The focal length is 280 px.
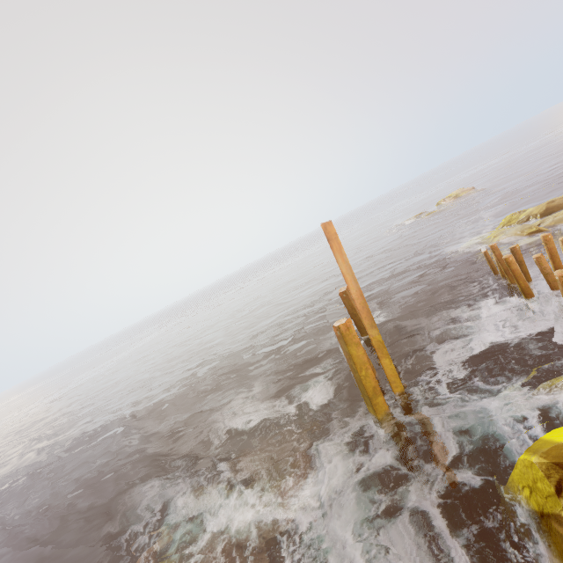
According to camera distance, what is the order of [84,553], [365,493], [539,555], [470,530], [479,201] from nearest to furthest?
1. [539,555]
2. [470,530]
3. [365,493]
4. [84,553]
5. [479,201]

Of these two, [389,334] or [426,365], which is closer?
[426,365]

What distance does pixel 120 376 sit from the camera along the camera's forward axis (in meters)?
40.4

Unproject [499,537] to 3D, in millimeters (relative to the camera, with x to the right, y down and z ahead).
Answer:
(3683, 4323, 4762)

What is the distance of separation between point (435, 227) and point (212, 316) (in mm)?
40968

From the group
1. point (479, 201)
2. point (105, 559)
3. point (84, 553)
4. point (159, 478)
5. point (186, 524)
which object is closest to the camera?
point (186, 524)

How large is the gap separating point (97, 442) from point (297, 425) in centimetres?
1677

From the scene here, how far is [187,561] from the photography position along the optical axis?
6641mm

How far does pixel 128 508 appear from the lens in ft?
34.3

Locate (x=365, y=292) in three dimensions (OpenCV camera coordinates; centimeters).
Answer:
(634, 83, 2125)

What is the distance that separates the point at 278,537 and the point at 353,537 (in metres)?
1.56

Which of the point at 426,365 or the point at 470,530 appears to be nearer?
the point at 470,530

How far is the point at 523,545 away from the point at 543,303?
28.7 feet

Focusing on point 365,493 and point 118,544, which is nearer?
point 365,493

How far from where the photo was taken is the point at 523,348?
8.41m

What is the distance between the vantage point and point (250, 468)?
28.5 ft

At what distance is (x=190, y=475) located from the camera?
10.5 m

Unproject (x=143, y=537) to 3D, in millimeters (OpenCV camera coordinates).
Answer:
(-4264, 7942, 8719)

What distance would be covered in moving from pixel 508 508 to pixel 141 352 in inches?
2443

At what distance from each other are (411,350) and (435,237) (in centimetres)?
1964

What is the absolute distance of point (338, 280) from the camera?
98.5 ft

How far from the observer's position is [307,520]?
603cm

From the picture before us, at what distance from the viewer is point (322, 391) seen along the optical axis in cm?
1155
